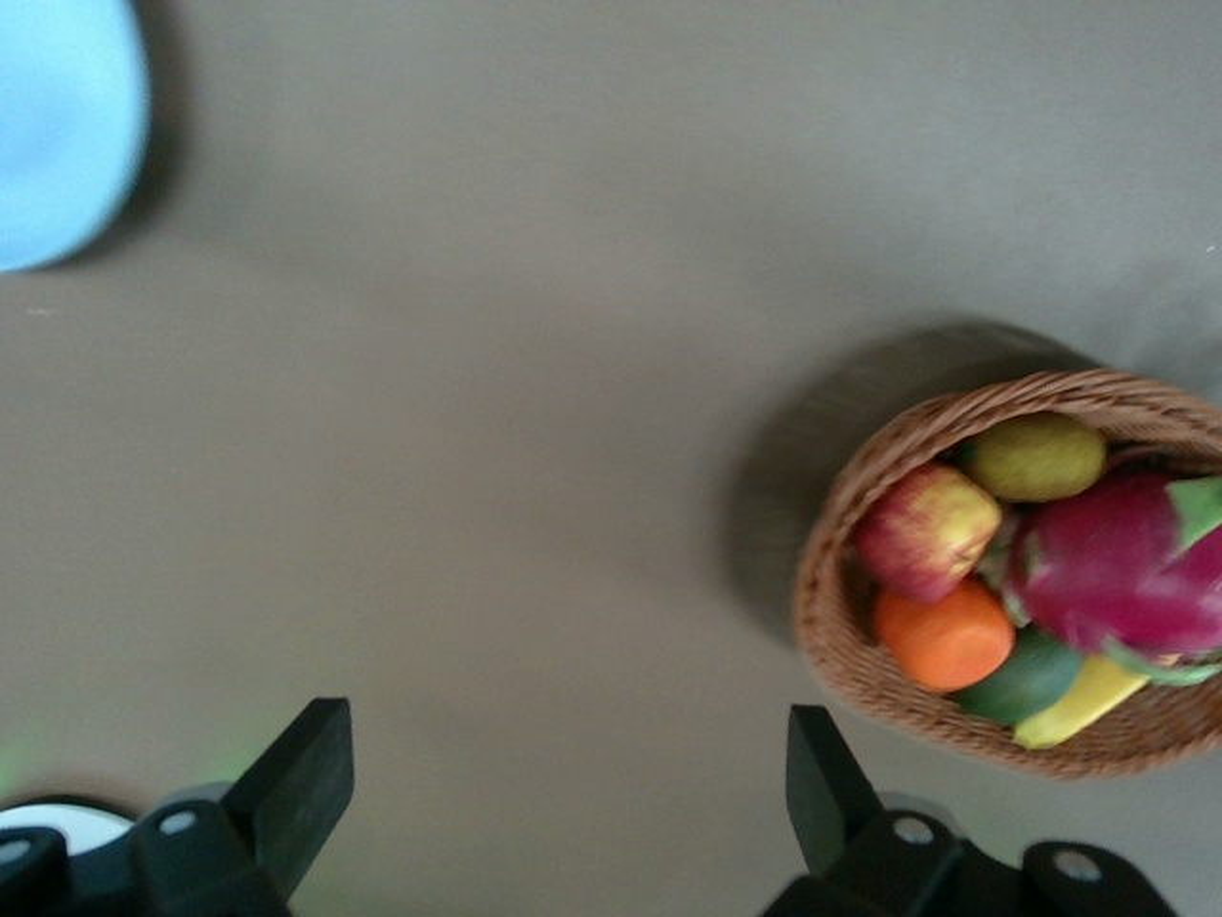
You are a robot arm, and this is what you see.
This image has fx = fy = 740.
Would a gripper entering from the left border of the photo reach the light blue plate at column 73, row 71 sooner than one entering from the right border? yes
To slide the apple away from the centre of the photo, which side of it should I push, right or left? left
